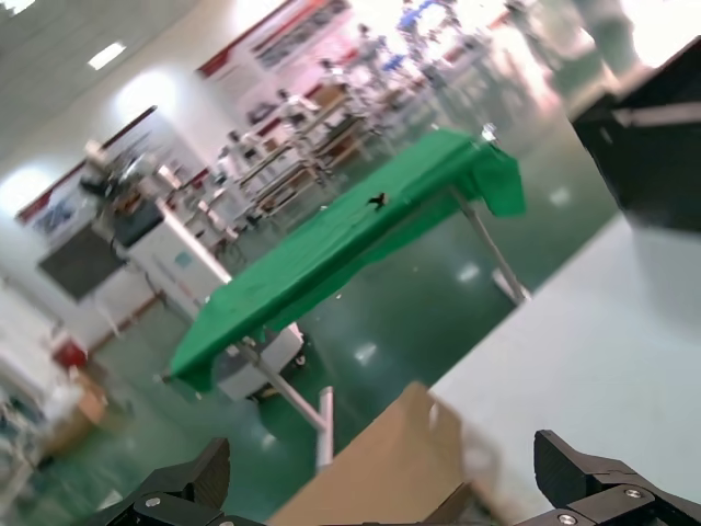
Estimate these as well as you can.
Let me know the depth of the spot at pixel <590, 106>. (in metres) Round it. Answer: Roughly 0.5 m.
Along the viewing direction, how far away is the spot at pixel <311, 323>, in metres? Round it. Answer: I'd estimate 2.9 m.
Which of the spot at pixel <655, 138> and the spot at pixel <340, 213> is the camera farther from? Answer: The farther one is the spot at pixel <340, 213>.
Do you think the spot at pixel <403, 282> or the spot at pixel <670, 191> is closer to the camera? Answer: The spot at pixel <670, 191> is the nearer one.
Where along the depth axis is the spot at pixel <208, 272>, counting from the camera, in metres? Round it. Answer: The spot at pixel <208, 272> sits about 2.4 m away.
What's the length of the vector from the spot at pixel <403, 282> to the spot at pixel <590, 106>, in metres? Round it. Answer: approx 2.1 m
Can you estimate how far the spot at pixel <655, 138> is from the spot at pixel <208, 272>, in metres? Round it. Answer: Close to 2.2 m.
